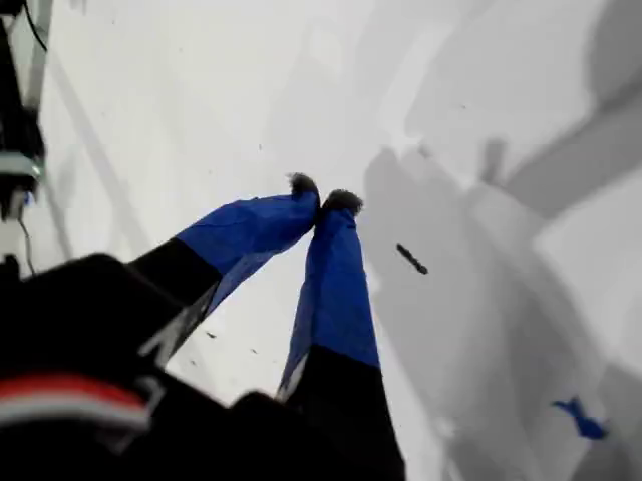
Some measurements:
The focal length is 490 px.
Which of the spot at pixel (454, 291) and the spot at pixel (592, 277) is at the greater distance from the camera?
My answer is the spot at pixel (454, 291).
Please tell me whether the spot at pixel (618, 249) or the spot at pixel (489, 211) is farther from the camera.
My answer is the spot at pixel (489, 211).
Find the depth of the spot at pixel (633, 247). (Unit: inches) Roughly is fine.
The depth is 5 inches.
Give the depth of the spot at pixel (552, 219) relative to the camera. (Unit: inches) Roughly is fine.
Close to 5 inches.
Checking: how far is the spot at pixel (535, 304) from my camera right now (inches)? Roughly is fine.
Looks like 5 inches.
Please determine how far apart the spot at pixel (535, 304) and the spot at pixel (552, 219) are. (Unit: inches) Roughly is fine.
Best guess: 1 inch.
